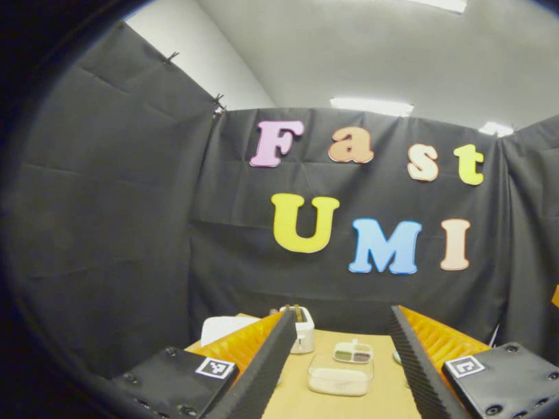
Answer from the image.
Q1. how much farther is the spot at (398,51) compared to the spot at (154,191)
Measure in mm. Leave out the unit.
A1. 543

Q2. how much farther is the spot at (437,76) compared to the spot at (415,239)
Measure in mm. Leave out the unit.
A2. 891

Q3. how much farther is the spot at (413,96) compared to the spot at (300,238)
Measure in mm. Leave out the unit.
A3. 1210

Q4. How far does the spot at (236,215) lie from the point of view of this shot? Measure in mm. Leave out the unit.
A4. 1037

Q5. Measure the straight-line distance from the spot at (437,76) to the spot at (300,238). Measure in mm. Leave out the unit.
A5. 2597

